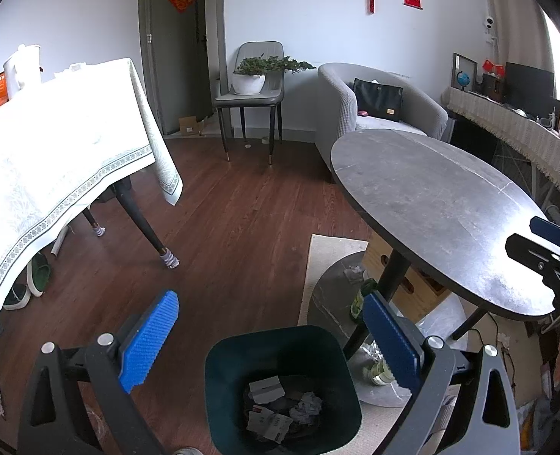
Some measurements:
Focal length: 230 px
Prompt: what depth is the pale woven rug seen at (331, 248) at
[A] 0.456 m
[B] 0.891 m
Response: B

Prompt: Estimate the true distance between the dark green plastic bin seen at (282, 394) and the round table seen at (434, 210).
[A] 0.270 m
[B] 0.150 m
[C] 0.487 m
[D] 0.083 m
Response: C

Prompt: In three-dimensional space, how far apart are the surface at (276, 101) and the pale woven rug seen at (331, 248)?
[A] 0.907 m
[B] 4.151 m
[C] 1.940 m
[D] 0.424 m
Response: A

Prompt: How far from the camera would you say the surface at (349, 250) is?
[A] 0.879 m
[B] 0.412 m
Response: A

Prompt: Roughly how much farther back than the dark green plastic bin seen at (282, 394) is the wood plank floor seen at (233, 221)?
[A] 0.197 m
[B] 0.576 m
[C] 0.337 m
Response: B

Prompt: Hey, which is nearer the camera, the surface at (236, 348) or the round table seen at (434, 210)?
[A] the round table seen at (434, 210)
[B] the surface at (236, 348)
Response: A

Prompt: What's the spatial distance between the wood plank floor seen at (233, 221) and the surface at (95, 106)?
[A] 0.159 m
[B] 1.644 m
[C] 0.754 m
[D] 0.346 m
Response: C

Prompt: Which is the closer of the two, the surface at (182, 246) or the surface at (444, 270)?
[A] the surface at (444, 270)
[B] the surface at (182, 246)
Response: A

